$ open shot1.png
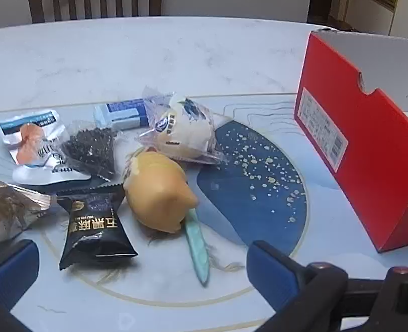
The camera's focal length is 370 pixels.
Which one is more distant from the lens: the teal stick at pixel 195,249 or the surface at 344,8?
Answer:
surface at 344,8
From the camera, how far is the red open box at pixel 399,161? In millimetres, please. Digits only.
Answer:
258
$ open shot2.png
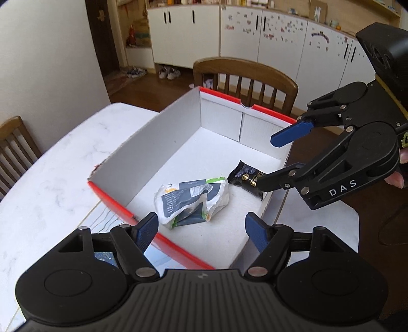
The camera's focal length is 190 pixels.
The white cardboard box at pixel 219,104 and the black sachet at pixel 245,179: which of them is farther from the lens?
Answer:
white cardboard box
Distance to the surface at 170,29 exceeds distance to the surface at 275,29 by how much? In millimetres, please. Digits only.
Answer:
501
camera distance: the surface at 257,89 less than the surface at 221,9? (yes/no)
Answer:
No
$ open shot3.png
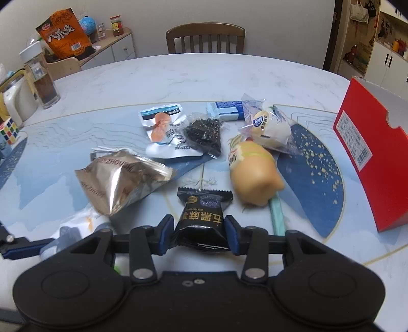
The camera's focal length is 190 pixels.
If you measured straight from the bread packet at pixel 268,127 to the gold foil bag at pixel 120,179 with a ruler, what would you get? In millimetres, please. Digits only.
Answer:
168
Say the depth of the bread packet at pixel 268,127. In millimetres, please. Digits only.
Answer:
208
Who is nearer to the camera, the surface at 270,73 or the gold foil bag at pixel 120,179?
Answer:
gold foil bag at pixel 120,179
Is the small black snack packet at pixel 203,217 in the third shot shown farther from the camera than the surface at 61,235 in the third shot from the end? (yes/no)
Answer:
No
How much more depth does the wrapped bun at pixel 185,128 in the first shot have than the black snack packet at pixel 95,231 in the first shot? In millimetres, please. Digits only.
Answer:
80
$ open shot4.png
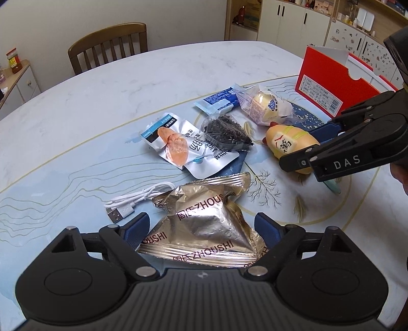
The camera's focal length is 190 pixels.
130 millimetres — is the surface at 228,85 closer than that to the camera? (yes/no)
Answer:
No
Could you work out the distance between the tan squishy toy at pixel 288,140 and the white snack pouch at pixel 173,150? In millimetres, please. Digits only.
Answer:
127
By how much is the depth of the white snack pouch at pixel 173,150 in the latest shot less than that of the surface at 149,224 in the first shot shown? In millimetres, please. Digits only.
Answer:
50
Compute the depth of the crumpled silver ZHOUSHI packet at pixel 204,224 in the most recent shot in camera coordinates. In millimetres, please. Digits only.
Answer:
123
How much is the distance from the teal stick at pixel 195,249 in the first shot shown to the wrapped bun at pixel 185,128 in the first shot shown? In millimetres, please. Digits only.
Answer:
109
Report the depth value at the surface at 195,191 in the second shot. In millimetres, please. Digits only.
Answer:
248
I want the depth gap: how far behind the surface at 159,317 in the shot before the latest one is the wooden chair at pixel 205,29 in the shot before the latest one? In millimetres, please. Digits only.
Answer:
780
